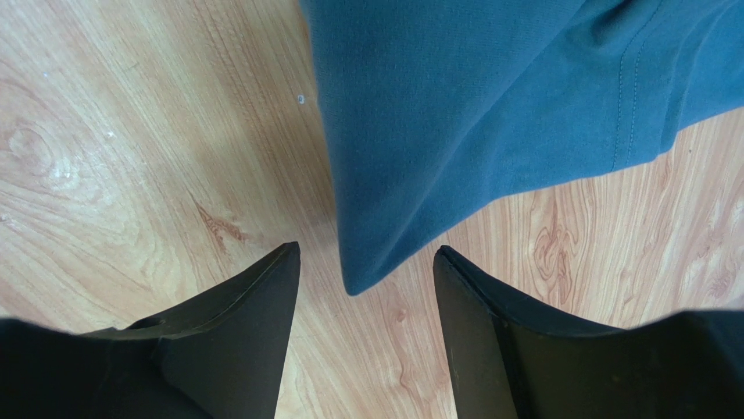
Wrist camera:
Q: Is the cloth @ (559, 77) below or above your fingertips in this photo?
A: The cloth @ (559, 77) appears above the fingertips in the photo.
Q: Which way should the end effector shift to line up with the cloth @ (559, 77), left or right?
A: I'd say right.
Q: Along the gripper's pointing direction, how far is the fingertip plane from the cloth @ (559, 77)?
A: About 63 mm.
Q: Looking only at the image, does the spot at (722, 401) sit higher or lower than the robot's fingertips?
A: The spot at (722, 401) is lower in the image.
